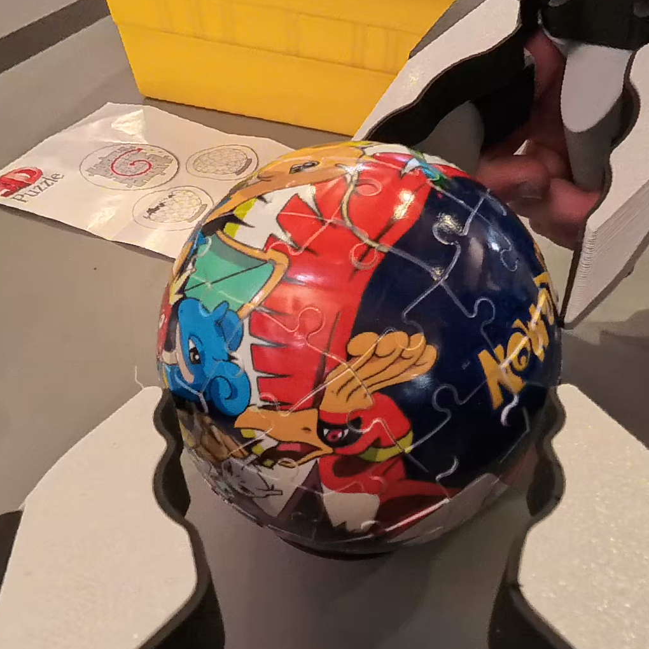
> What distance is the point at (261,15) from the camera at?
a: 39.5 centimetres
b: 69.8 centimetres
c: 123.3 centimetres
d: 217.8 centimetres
a
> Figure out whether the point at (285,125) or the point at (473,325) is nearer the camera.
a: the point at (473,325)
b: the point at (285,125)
a
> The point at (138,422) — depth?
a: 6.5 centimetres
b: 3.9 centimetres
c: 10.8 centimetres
c
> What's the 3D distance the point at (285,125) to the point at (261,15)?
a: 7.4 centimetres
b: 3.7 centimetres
a
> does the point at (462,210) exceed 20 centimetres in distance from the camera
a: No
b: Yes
a
